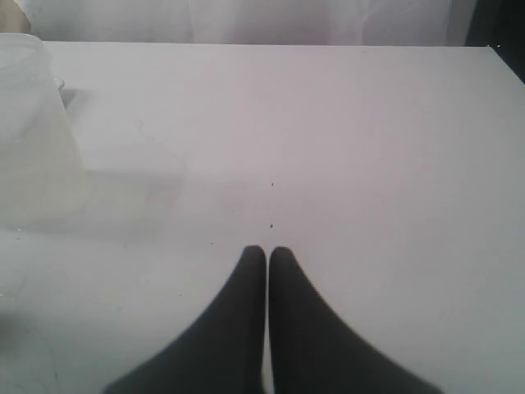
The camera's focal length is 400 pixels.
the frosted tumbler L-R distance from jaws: 17.1 cm to the left.
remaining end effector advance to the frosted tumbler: 20.3 cm.
